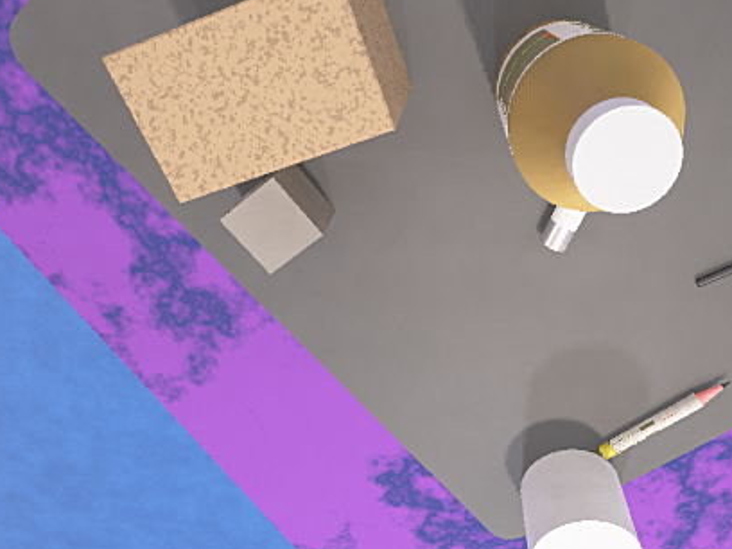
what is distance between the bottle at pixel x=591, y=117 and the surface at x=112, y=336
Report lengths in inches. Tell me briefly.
Around 12.2 in, point to point.

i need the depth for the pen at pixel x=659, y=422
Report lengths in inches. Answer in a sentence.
It's 13.9 in away.

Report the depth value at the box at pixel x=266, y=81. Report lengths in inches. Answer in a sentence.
The depth is 8.4 in.

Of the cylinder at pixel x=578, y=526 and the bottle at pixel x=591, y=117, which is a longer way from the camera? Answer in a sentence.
The cylinder sits farther back.

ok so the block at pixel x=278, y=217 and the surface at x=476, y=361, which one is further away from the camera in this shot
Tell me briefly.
Looks like the surface at x=476, y=361.

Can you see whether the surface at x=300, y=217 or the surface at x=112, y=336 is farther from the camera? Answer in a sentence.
It would be the surface at x=112, y=336.

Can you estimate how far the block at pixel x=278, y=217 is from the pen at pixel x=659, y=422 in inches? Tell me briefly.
About 9.7 in apart.

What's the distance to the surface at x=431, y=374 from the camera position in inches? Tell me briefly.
Estimated at 14.5 in.

